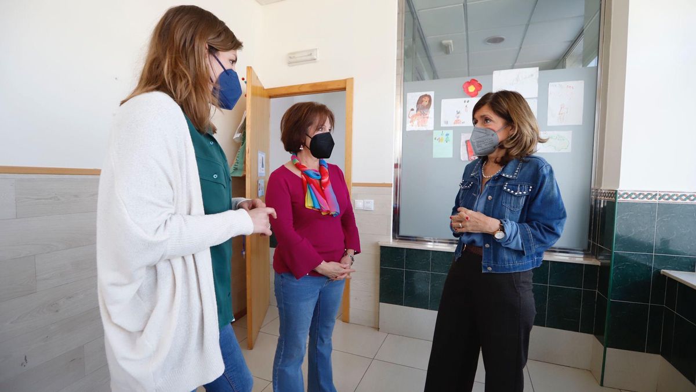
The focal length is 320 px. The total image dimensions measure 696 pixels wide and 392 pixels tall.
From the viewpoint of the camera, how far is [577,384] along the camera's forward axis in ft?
6.55

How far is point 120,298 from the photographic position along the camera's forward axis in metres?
0.67

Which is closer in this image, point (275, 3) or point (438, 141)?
point (438, 141)

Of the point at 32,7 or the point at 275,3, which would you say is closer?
the point at 32,7

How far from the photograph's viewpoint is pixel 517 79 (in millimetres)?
2301

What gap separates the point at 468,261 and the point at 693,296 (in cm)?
130

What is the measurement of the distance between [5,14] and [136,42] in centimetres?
65

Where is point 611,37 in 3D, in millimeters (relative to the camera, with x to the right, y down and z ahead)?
(1696, -1021, 2084)

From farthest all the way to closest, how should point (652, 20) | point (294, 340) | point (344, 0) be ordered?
point (344, 0), point (652, 20), point (294, 340)

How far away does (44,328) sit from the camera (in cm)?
147

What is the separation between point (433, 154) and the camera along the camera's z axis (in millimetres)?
2529

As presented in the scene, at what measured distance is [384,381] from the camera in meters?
1.99

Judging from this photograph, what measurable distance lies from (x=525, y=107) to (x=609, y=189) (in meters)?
1.20

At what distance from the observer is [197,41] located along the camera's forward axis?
2.63ft

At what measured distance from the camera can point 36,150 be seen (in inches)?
57.2

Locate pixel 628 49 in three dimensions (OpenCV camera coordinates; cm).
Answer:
(163, -85, 188)

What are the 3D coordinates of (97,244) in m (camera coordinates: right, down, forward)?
(-0.53, 0.10, 0.68)

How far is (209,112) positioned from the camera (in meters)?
0.87

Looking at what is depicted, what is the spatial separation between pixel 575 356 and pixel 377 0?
2.99 meters

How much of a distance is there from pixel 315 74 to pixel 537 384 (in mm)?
2807

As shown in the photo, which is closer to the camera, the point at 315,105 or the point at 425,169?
the point at 315,105

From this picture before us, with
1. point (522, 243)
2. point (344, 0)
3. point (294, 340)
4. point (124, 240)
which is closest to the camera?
point (124, 240)

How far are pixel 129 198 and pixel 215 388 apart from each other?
610 millimetres
